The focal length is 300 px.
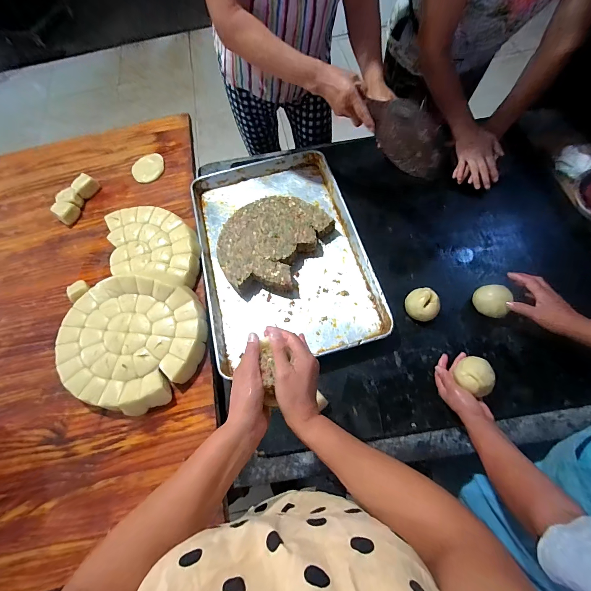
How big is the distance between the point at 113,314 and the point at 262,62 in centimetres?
65.7

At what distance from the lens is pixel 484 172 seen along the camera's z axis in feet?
2.66

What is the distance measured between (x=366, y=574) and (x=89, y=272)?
34.89 inches

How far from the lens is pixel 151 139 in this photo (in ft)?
3.24

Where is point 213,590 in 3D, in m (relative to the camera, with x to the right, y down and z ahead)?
(-0.064, 0.229, 0.233)

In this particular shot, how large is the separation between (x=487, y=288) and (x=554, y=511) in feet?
1.41

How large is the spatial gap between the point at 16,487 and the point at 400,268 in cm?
97.8

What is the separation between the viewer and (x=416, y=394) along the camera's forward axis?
64.8 cm

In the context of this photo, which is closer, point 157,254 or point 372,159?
point 157,254

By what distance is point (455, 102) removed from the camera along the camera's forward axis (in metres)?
0.81

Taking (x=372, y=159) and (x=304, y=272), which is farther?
(x=372, y=159)

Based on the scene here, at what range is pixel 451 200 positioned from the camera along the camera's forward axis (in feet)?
2.76

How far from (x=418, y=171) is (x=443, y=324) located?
34.9 cm

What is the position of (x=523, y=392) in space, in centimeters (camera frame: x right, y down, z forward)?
(48.2, 20.5, 63.4)

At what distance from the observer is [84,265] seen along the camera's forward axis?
32.44 inches

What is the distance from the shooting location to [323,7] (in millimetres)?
732

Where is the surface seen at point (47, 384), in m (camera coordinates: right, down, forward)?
(-0.562, 0.202, 0.679)

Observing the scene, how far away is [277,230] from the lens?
2.574ft

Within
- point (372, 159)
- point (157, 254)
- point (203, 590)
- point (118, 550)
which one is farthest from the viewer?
point (372, 159)

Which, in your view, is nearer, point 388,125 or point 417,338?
point 388,125

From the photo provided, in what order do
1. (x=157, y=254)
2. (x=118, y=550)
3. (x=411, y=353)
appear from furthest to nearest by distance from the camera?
(x=157, y=254)
(x=411, y=353)
(x=118, y=550)

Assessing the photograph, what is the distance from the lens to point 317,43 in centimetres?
80.3
